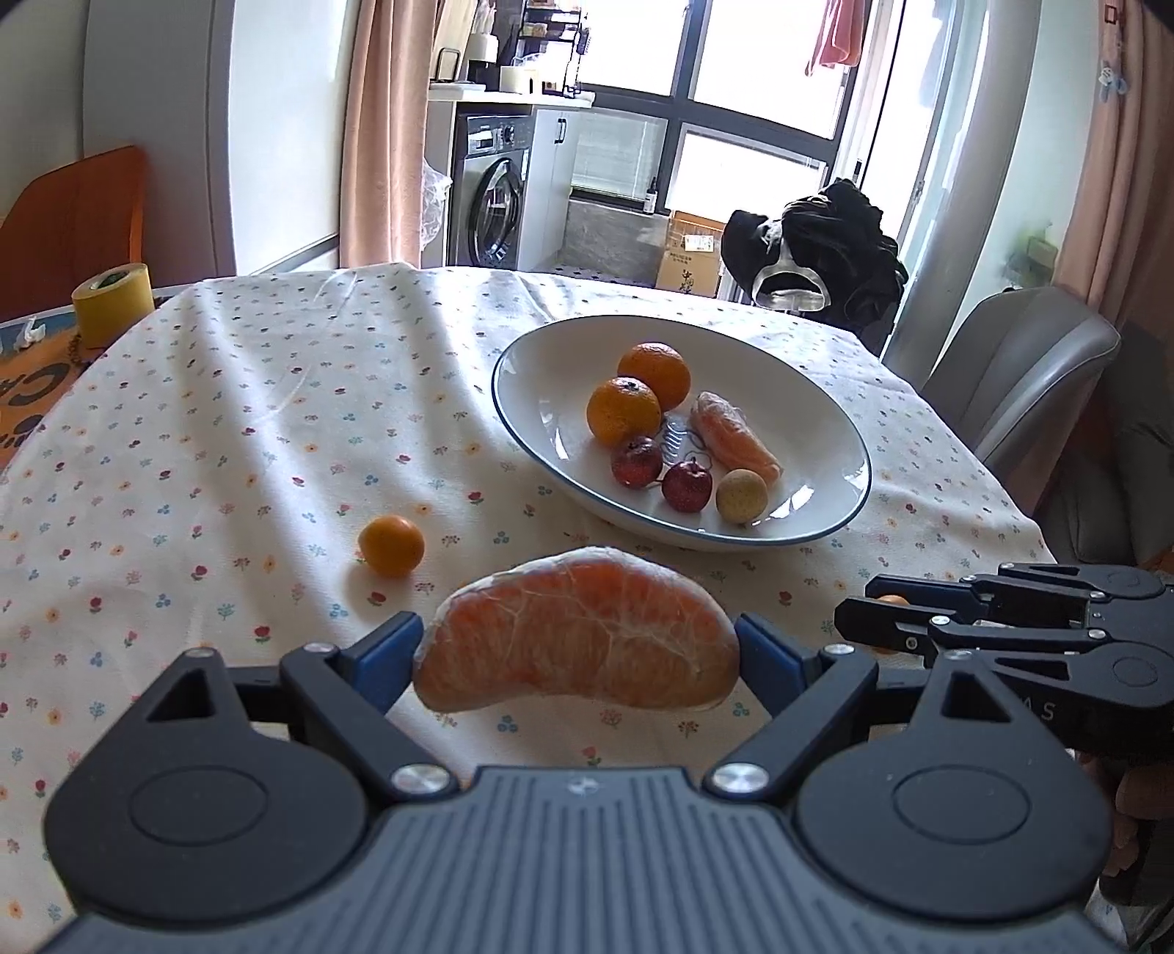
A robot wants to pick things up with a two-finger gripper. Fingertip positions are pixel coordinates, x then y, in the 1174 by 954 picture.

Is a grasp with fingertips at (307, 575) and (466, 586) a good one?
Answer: No

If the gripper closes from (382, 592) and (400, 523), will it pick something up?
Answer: Yes

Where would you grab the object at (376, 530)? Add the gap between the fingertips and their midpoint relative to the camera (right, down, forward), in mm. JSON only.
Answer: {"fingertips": [[319, 544], [470, 561]], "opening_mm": 65, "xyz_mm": [-78, 26, 215]}

